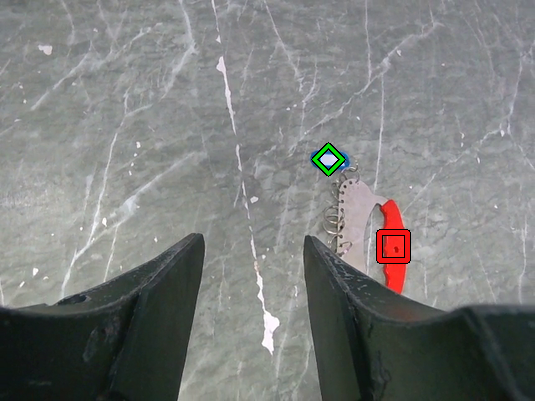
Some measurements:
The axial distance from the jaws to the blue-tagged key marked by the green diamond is 202 millimetres.
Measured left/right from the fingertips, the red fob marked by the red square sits 141 millimetres to the right.
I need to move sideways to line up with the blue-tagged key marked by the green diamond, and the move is 68 millimetres to the right.
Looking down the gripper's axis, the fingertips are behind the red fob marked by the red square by 121 millimetres.
